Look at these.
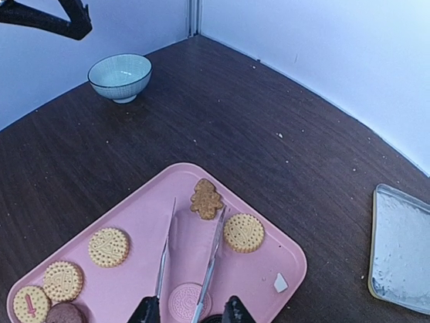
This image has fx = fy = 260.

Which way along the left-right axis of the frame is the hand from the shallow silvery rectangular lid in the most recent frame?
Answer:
Left.
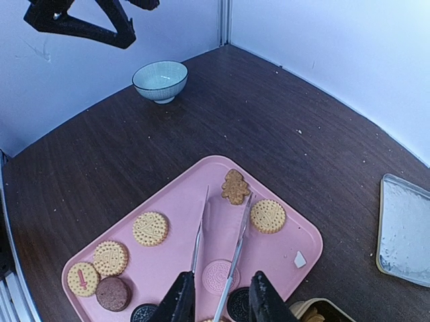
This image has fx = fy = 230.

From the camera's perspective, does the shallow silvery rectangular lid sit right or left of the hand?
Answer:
Right.
